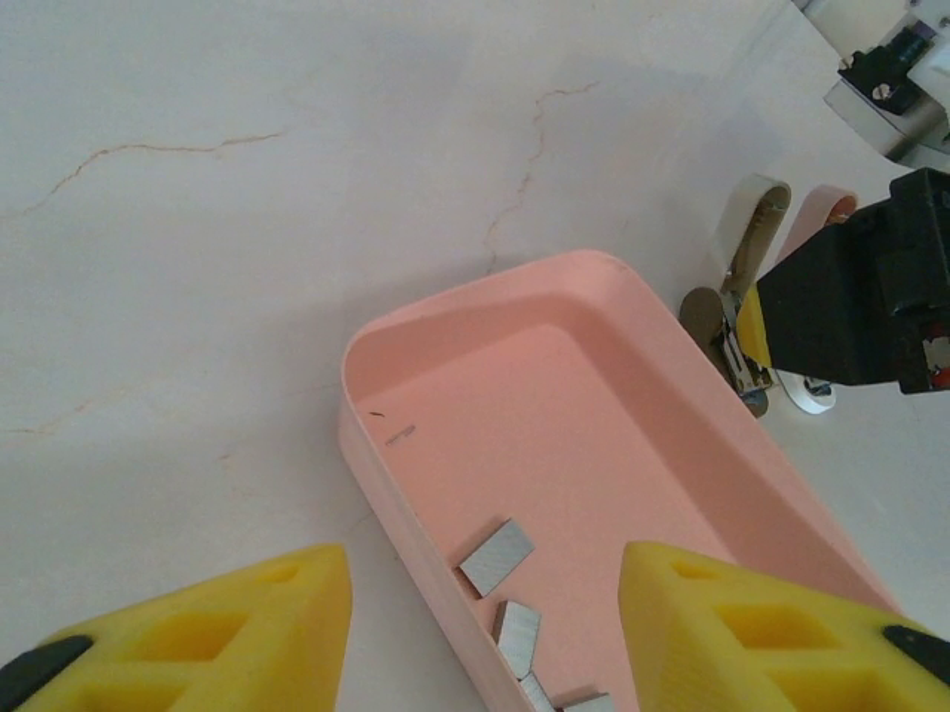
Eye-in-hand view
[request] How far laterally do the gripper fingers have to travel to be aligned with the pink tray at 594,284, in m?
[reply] Right: 0.045 metres.
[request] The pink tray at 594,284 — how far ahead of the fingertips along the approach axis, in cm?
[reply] About 15.5 centimetres.
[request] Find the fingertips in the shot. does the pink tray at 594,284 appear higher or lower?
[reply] Higher.
